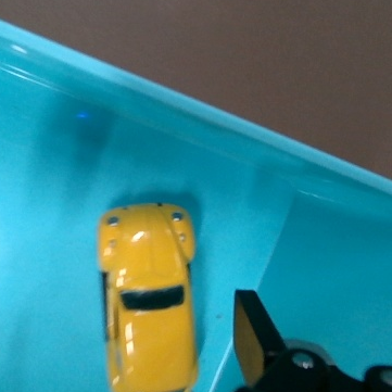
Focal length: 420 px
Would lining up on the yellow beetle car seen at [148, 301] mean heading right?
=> Yes.
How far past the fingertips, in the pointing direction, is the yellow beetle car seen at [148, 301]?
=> ~1.4 in.
